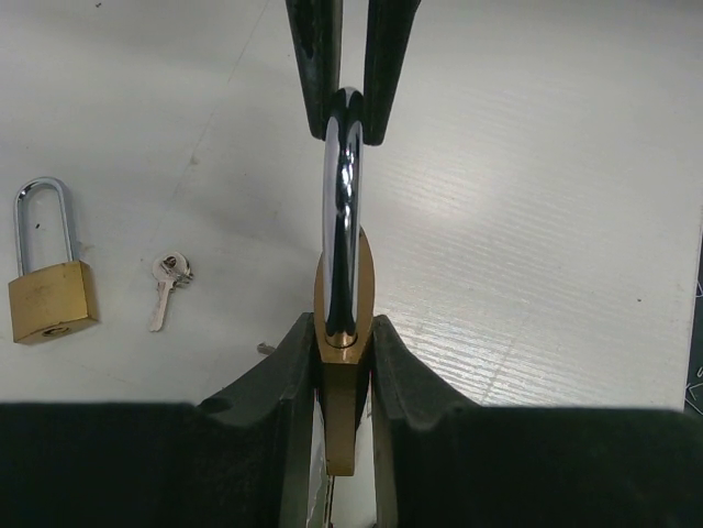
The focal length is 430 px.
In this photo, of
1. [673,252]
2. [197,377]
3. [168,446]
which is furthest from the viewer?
[673,252]

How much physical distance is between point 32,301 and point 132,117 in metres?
0.096

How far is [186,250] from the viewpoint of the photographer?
0.612 feet

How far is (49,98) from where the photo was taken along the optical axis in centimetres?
20.4

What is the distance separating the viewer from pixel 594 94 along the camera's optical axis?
21.5cm

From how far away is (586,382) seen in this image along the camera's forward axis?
177 mm

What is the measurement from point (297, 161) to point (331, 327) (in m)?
0.120

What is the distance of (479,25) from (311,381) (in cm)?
21.7

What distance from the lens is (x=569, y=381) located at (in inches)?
6.98

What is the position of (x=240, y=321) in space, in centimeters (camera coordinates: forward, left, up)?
(17.9, 4.8, -2.2)

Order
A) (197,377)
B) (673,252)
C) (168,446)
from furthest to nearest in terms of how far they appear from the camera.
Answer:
(673,252)
(197,377)
(168,446)

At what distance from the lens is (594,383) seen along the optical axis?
0.582 feet

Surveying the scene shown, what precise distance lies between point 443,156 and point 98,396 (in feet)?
0.596

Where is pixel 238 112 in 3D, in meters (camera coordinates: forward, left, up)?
(0.205, 0.056, 0.076)

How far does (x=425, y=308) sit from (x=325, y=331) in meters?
0.089

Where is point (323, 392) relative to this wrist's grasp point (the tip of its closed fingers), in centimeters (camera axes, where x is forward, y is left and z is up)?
(-4.4, 0.4, -1.2)

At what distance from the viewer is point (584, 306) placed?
0.186 m

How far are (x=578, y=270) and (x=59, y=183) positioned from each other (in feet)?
0.772

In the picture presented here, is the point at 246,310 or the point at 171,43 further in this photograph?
the point at 171,43

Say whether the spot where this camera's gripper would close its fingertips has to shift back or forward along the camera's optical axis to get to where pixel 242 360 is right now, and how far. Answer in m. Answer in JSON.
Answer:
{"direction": "forward", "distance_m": 0.026}

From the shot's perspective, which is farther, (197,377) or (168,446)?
(197,377)

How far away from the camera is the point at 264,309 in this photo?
0.181m

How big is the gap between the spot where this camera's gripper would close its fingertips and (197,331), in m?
0.068

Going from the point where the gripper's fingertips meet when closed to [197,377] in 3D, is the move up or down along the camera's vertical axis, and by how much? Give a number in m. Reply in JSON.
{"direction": "down", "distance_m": 0.025}

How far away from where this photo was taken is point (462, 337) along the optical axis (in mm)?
181

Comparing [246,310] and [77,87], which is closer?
[246,310]

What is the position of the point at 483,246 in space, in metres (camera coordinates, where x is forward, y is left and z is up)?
(0.191, -0.058, 0.010)
